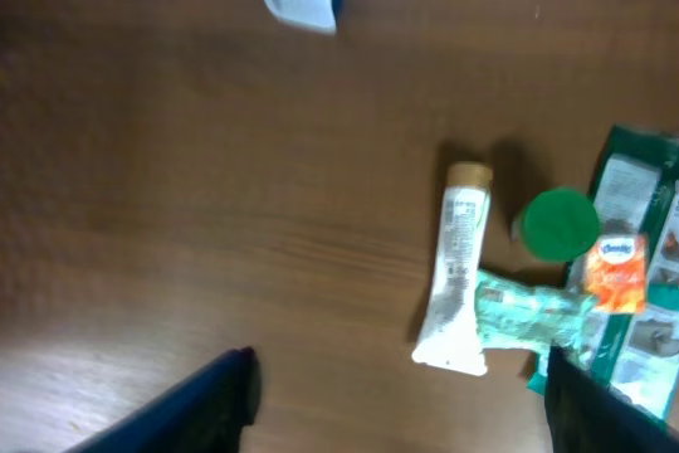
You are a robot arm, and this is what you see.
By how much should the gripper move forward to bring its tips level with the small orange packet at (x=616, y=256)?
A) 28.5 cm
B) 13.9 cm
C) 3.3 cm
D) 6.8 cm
A) 28.5 cm
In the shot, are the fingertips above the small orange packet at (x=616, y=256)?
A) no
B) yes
A) no
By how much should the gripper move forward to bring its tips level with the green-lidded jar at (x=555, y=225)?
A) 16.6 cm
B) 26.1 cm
B) 26.1 cm
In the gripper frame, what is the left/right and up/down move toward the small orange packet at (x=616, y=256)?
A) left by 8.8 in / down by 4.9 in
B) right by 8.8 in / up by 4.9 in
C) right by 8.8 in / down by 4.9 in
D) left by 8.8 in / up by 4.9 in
C) right by 8.8 in / down by 4.9 in
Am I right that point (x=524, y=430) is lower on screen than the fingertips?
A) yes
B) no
A) yes
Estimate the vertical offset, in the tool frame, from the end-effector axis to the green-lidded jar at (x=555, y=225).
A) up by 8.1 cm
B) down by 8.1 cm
B) down by 8.1 cm
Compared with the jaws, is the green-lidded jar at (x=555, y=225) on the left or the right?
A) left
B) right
B) right
